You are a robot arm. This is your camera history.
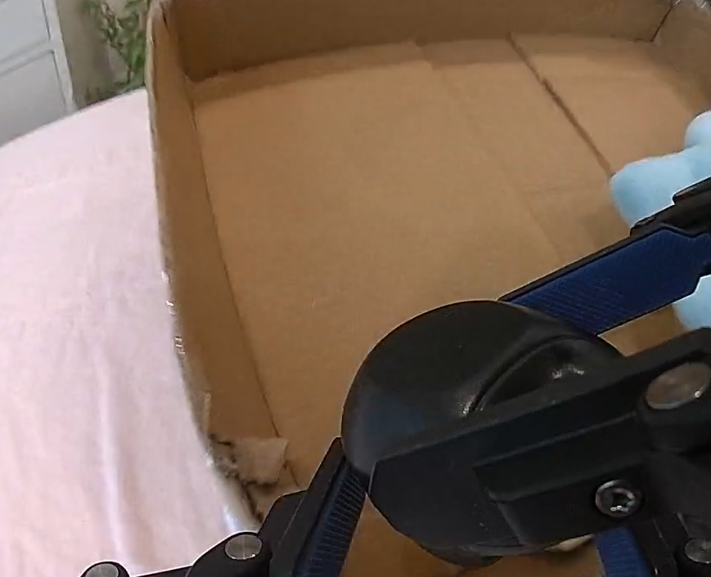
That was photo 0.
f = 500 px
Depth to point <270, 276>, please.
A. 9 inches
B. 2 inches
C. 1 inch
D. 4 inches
A.
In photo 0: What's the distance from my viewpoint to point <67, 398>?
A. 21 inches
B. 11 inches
B.
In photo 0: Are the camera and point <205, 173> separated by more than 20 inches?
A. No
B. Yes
A.
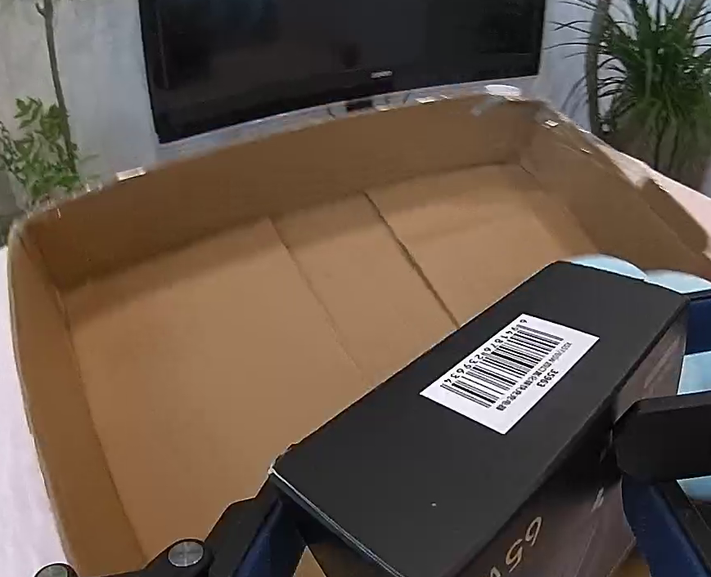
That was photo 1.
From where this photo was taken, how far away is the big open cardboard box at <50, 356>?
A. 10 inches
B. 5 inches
A.
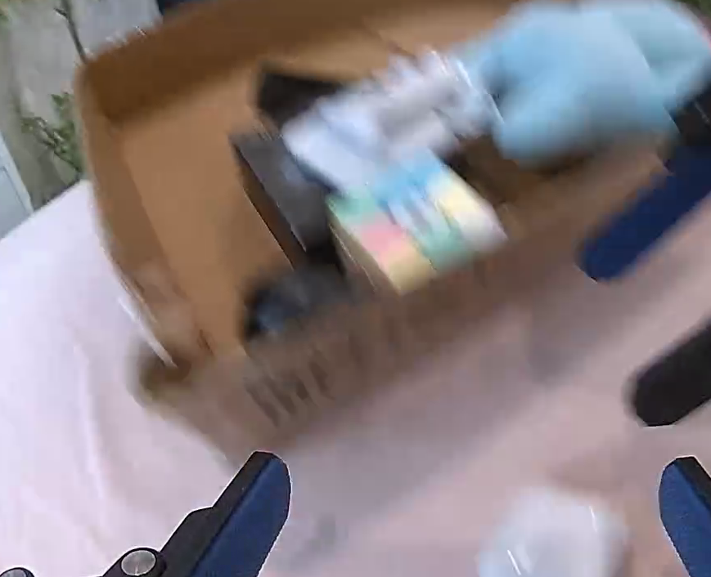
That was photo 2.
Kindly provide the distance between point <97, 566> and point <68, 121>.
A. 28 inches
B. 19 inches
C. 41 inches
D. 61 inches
C.
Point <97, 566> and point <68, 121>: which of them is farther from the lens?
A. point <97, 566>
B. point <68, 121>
B.
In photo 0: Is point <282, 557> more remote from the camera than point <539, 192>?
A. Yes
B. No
B.
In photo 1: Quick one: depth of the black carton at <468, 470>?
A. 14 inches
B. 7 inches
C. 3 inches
C.
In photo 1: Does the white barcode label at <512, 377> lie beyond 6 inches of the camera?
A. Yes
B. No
B.
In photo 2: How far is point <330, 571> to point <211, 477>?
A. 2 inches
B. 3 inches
B.
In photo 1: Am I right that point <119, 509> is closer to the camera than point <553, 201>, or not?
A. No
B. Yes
B.
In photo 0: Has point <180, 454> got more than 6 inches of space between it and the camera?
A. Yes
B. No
A.
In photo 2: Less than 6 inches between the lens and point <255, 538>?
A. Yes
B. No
A.
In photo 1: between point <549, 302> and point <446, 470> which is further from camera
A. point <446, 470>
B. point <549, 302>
B.
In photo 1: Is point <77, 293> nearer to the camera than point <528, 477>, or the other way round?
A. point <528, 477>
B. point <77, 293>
A.
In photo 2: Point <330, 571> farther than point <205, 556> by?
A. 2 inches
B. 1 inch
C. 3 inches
C.
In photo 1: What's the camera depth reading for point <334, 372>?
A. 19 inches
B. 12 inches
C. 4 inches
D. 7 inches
B.
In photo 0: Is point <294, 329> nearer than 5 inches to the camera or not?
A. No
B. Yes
A.
